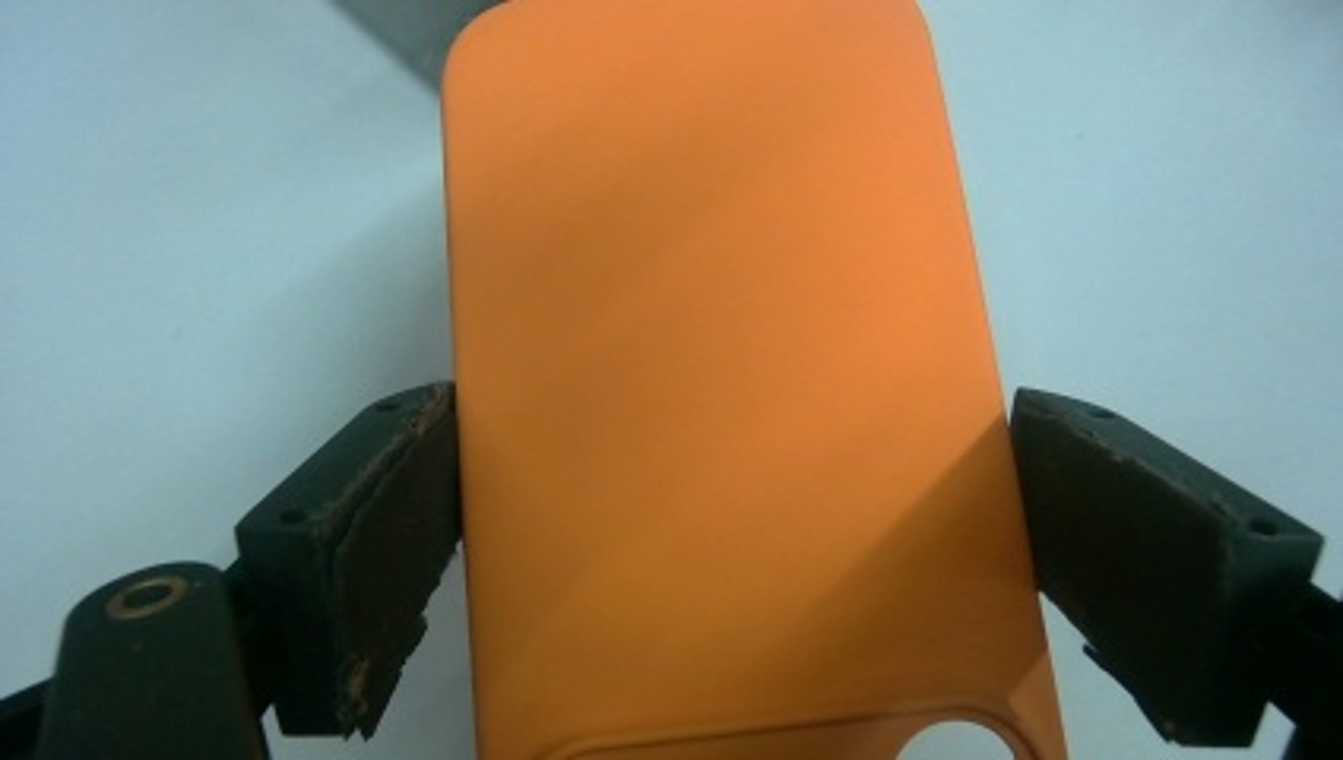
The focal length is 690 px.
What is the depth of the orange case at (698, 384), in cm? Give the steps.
True size ≈ 6.6 cm
Edges: (461, 397), (992, 368)
Apparent size = √((992 - 461)² + (397 - 368)²) = 532 px
Depth = focal length × true size / apparent size = 690 × 6.6 / 532 = 8.6 cm
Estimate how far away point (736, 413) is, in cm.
8.4
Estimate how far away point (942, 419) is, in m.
0.08
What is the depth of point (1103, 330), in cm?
17.4
